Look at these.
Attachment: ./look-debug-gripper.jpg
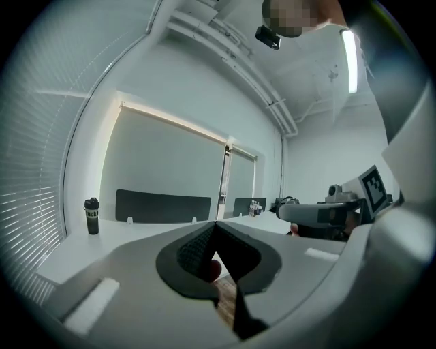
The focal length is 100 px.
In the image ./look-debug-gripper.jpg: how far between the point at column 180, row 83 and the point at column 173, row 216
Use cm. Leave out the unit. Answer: 130.5
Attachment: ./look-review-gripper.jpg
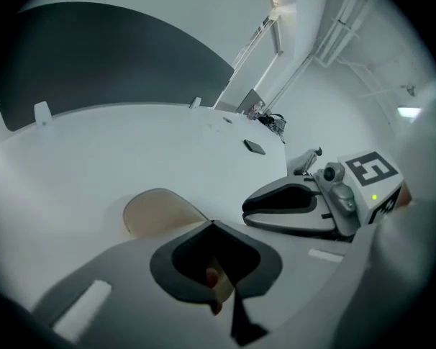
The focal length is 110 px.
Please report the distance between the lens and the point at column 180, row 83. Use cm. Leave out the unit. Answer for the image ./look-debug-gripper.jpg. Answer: 86.1
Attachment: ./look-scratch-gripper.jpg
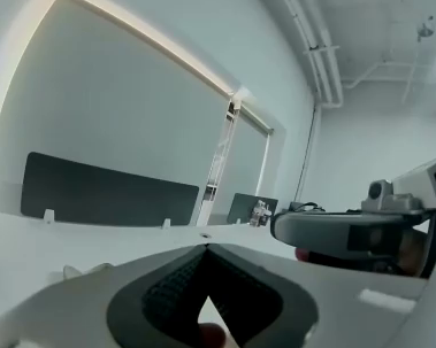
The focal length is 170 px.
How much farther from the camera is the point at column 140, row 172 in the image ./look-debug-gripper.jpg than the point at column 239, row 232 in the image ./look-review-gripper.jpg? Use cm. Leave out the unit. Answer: 69.0
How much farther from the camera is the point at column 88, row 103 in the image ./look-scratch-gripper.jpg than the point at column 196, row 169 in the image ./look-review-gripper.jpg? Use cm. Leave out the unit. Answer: 38.8
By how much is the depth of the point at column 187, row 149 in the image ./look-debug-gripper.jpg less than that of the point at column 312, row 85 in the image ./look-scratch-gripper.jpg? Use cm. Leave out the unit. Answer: 129.9
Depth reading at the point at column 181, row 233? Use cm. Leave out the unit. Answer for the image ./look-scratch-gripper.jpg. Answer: 84.5
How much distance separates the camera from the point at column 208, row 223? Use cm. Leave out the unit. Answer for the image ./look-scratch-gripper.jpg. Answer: 131.7
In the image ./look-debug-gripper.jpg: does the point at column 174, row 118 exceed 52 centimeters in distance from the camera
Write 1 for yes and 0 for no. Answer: 1
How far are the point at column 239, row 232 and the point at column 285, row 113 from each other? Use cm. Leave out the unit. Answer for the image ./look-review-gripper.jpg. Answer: 278.7
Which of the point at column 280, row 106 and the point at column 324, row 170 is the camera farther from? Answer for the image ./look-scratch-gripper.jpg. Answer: point at column 324, row 170
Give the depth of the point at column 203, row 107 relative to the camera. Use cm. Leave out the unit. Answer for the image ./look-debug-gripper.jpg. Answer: 102.6
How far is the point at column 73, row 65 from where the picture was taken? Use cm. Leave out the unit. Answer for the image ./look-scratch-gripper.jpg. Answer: 52.3
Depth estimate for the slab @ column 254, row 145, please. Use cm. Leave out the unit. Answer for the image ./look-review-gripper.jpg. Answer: 52.3
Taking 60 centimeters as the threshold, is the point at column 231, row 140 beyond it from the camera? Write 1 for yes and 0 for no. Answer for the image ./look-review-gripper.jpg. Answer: 0
